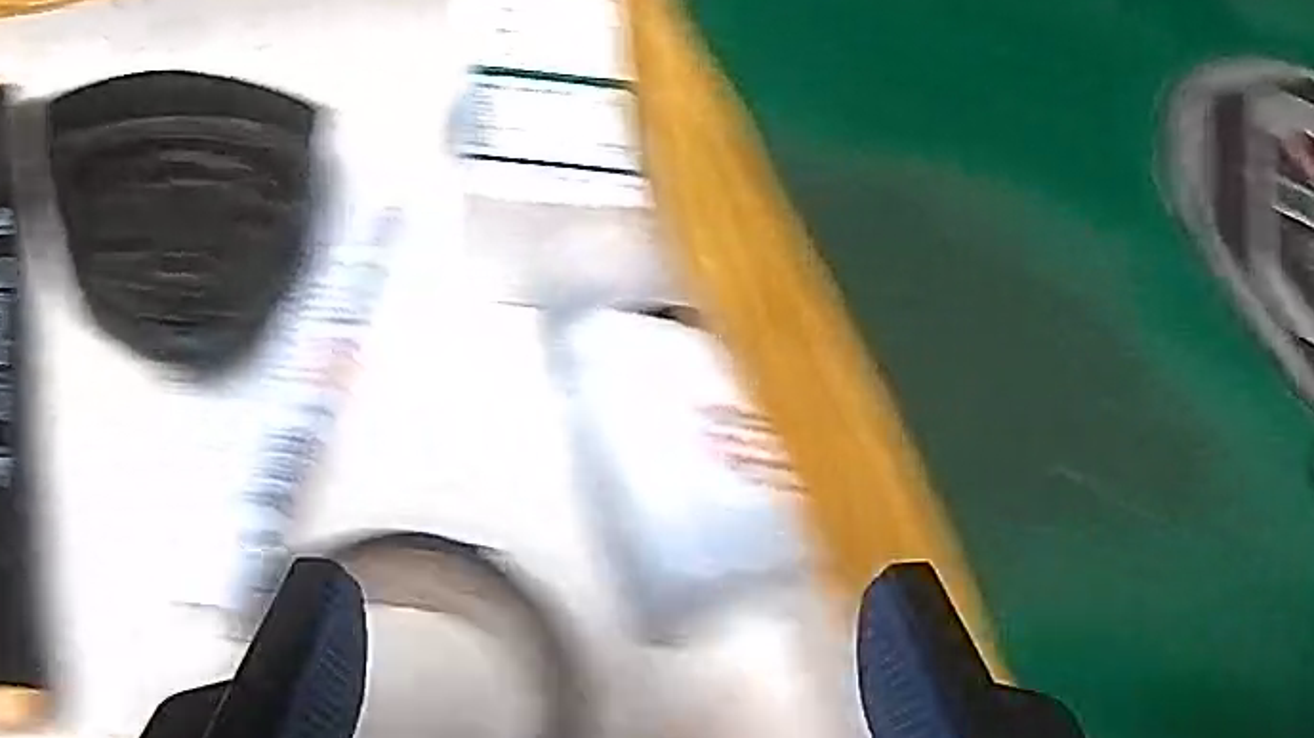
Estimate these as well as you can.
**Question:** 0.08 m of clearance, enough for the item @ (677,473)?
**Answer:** Yes.

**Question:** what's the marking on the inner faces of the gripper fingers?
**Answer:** They have rows of fine ridges.

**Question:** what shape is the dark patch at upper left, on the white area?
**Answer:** rounded shield shape

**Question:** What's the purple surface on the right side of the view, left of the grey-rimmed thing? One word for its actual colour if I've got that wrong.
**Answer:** Green

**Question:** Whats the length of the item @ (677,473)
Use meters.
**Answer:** About 0.059 m.

